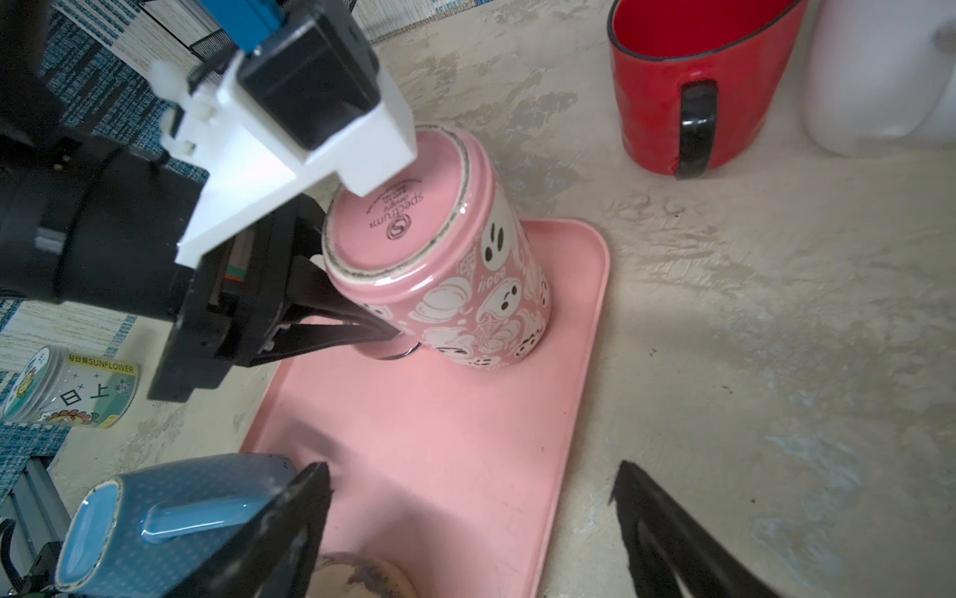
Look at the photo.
the move, not forward, that aims the claw at the pink glazed ceramic mug seen at (426, 247)? No need to be exact. 2 cm to the left / 5 cm up
Is the pink tray seen at (443, 443) left or right of the gripper, and by how much? No need to be exact. 2 cm to the left
how far should the hand go to the side and up or down to be in front of the white mug seen at (868, 48)
No need to be exact. 17 cm to the right / 11 cm up
how far is the pink glazed ceramic mug seen at (426, 247) in front of gripper along the direction its pointing
No need to be exact. 6 cm
